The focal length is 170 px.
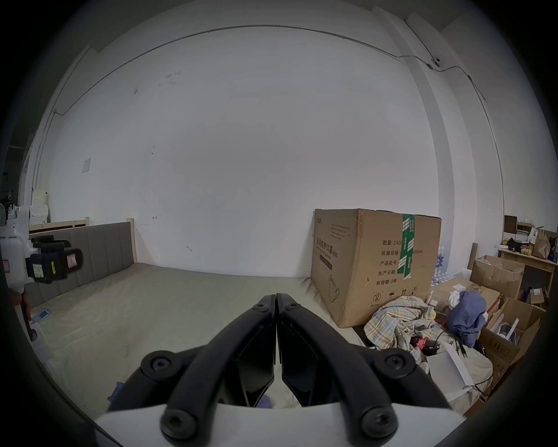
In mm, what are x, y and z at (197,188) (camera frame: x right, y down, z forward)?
(-590, -255, 1089)

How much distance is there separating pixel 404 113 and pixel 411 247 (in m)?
1.51

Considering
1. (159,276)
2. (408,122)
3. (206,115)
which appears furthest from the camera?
(408,122)

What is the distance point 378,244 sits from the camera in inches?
21.41

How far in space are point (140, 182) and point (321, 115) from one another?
1585mm

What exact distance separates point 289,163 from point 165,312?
114.7 centimetres

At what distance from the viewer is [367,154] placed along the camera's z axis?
3.695ft

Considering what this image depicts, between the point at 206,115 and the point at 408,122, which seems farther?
the point at 408,122

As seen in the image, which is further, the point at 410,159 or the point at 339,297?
the point at 410,159

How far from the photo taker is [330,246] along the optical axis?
0.80m

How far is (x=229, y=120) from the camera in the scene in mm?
1060

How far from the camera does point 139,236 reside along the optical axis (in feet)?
3.55

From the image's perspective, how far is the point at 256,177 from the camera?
3.627 ft

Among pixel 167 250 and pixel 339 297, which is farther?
pixel 167 250

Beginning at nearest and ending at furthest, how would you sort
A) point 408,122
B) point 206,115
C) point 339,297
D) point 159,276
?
1. point 339,297
2. point 159,276
3. point 206,115
4. point 408,122

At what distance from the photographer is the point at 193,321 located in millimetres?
550

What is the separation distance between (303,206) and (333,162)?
1.333 ft

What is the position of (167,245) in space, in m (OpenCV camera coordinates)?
(-0.876, 0.167, 1.106)

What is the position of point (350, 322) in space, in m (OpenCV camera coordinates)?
(0.301, 0.414, 0.571)

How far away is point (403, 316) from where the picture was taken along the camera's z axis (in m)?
0.46

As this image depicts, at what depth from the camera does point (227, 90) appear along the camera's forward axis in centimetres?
103.4

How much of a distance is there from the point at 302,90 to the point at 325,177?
30.82 inches

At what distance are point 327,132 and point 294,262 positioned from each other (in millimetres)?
1008
